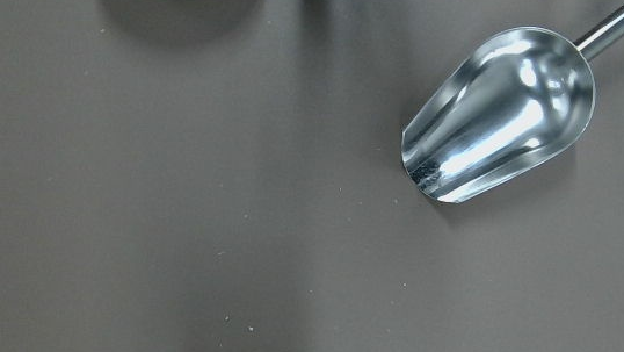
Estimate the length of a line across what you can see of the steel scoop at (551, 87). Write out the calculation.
Physical span: about 9.2 cm
Edge pixels: (521, 27), (577, 139)
Span in the image = sqrt((577 - 521)^2 + (139 - 27)^2) = 125 px
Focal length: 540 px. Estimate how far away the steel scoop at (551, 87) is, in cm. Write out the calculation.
Depth = focal length * physical span / span in the image = 540 * 9.2 / 125 = 39.7 cm
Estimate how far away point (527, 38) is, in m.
0.395
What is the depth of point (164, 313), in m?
0.395
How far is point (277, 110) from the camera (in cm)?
42.0
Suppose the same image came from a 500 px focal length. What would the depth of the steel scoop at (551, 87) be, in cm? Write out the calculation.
Depth = focal length * physical span / span in the image = 500 * 9.2 / 125 = 36.8 cm
